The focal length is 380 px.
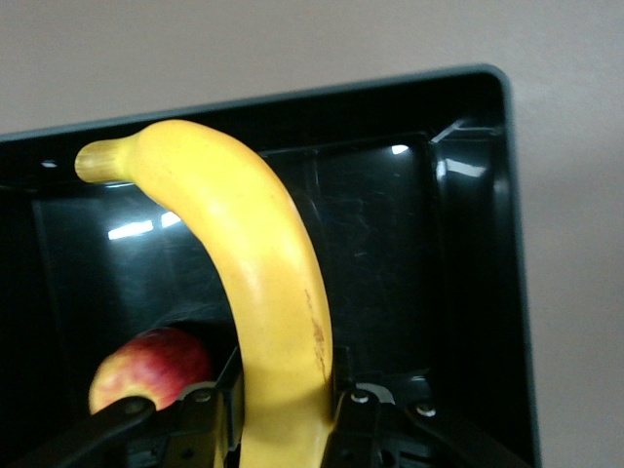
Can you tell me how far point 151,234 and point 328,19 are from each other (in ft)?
0.658

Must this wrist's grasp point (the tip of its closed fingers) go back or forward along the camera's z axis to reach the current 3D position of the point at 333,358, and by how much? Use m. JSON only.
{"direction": "back", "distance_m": 0.019}

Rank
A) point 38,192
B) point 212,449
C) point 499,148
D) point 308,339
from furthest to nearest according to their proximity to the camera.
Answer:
point 38,192
point 499,148
point 308,339
point 212,449

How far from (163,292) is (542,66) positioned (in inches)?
12.48

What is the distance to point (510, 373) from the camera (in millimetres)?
206

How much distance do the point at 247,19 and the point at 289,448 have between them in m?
0.269

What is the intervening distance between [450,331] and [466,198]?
0.335 feet

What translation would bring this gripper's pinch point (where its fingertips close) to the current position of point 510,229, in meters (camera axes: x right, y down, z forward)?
(0.108, -0.067, 0.023)

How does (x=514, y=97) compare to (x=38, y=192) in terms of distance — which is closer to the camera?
(x=514, y=97)

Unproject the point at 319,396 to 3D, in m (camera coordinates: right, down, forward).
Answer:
(0.001, 0.055, 0.130)

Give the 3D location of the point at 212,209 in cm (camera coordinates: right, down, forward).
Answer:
(-3.5, -1.0, 12.8)

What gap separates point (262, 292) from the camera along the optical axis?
12.7cm

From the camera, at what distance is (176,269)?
282mm

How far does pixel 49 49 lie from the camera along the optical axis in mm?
277

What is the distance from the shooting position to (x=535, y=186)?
0.875ft

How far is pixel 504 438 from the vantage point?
224 mm

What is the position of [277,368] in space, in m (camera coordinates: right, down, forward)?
(-0.013, 0.044, 0.129)

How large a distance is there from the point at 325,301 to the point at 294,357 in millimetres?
22

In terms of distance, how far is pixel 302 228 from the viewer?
13.6 centimetres

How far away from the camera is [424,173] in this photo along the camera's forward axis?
0.269 m

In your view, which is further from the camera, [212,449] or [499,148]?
[499,148]

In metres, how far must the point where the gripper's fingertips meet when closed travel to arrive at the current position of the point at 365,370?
0.131

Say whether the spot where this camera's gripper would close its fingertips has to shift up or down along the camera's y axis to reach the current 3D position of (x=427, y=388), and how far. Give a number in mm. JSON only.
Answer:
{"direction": "down", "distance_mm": 50}

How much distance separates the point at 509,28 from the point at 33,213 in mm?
371

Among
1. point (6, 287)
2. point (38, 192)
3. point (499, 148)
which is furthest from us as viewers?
point (38, 192)

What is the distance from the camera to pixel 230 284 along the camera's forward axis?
13.1 centimetres

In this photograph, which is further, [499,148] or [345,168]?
[345,168]
